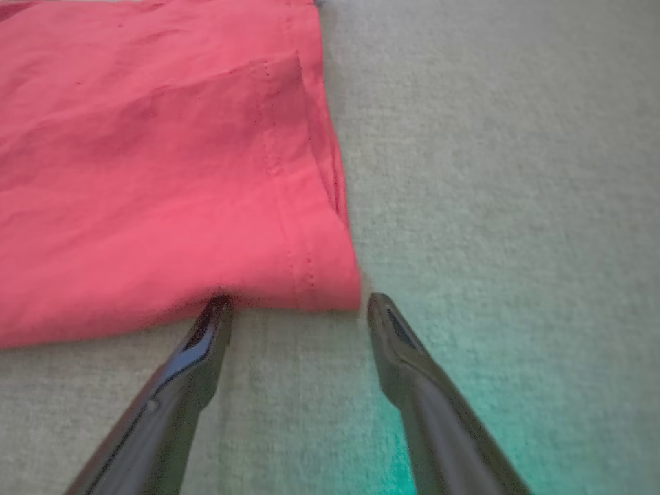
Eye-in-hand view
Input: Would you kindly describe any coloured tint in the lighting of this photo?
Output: There is a teal-green tint towards the lower right of the photo.
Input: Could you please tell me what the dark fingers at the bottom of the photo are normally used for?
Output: Gripping and picking up objects
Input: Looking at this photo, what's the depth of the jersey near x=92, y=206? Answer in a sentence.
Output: The camera is 4.6 inches from the jersey near x=92, y=206.
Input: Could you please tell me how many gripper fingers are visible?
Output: There are two gripper fingers visible.
